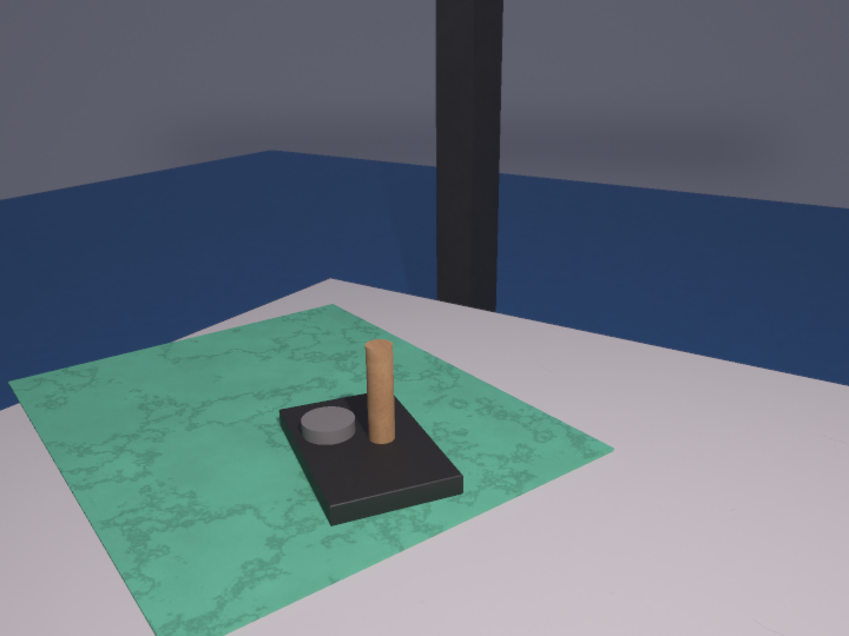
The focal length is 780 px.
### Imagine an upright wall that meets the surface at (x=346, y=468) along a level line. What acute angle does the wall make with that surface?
~90°

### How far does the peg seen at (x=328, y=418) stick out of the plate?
~1.0 centimeters

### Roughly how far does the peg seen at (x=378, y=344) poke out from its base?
~6.7 centimeters

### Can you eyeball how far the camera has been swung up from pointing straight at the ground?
~69°

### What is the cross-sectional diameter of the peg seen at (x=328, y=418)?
~3.6 centimeters

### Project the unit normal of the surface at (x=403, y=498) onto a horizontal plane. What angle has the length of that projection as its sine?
~90°

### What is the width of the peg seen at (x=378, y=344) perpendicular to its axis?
~1.7 centimeters

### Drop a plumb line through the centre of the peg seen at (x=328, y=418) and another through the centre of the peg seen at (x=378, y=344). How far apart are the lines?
~3.7 centimeters

